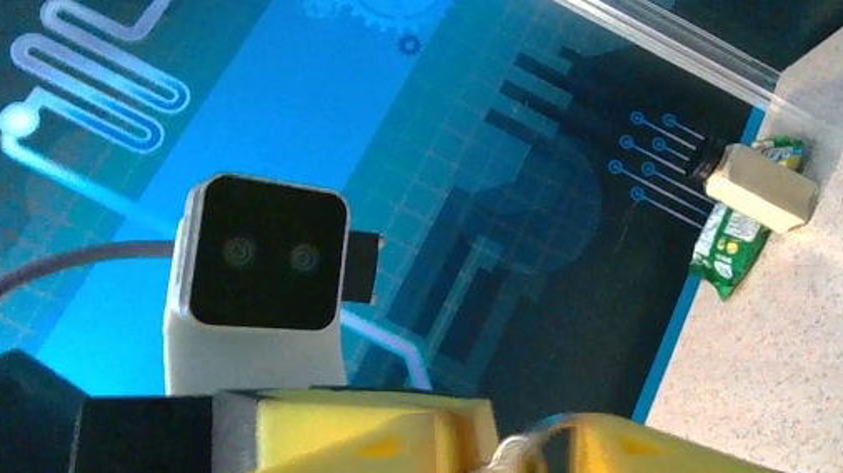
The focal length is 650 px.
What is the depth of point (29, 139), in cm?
70.8
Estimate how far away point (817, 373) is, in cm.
44.6
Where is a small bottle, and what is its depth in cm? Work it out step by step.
Location: (740, 175)
Endpoints: (696, 153), (810, 215)
Span in pixels = sqrt((810 - 696)^2 + (215 - 153)^2) = 130 px
True span: about 11.1 cm
Depth = focal length * true span / span in pixels = 650 * 11.1 / 130 = 55.5 cm
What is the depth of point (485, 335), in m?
0.744
